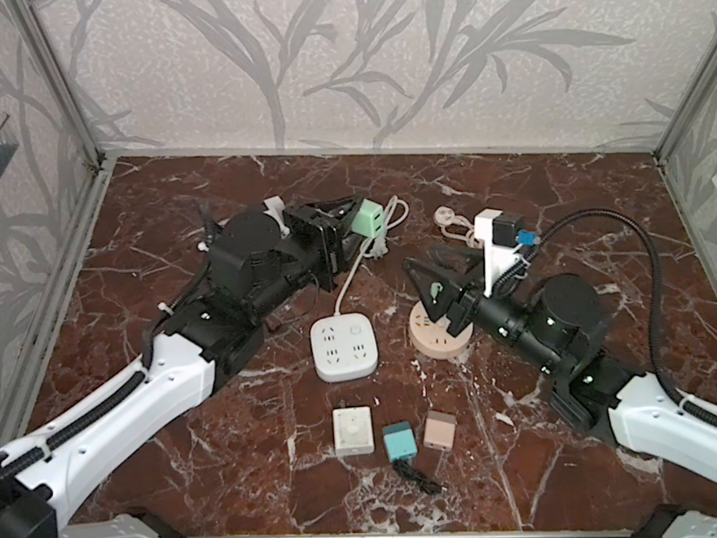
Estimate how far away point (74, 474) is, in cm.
44.1
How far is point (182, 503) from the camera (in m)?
0.816
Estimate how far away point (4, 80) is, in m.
0.984
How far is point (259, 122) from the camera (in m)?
1.225
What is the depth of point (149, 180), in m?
1.197
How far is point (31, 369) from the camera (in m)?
0.967
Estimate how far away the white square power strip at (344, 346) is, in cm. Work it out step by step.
True size ~ 10.3 cm
Edge pixels: (338, 313), (351, 378)
Size in pixels = sqrt((351 - 338)**2 + (378 - 313)**2) = 66 px
Focal length ~ 600 px
Depth = focal length * true size / size in pixels = 600 * 10.3 / 66 = 93.6 cm
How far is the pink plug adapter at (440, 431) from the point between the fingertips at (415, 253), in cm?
29.1
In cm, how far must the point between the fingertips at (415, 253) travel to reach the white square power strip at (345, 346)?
26.5
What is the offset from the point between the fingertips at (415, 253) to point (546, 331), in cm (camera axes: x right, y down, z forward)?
11.7, 6.7, -13.8
